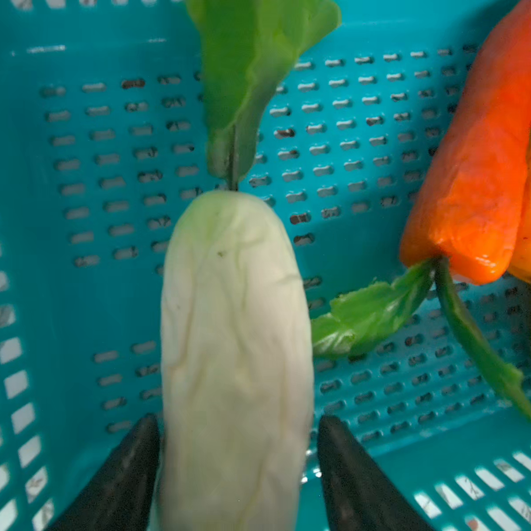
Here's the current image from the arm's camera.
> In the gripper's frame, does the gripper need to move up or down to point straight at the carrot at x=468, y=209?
up
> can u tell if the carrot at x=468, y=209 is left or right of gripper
right
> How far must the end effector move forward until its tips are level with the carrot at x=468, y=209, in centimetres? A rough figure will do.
5
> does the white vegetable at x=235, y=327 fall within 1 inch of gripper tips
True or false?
False
